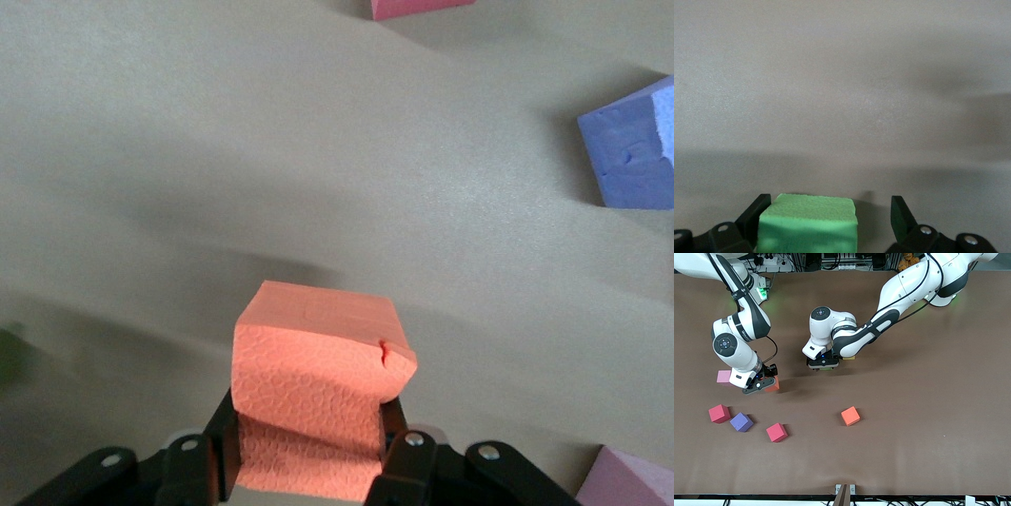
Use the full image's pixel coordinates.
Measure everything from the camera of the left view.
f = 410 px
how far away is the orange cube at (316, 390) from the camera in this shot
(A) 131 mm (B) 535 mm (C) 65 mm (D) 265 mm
A
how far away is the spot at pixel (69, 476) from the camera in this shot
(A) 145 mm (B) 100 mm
B
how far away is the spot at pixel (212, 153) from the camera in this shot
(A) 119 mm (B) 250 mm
B
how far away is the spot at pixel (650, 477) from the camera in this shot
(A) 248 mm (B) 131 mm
A
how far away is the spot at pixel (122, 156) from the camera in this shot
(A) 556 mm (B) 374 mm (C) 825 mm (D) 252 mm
D
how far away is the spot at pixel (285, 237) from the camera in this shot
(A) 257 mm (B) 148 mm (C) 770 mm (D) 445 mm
A
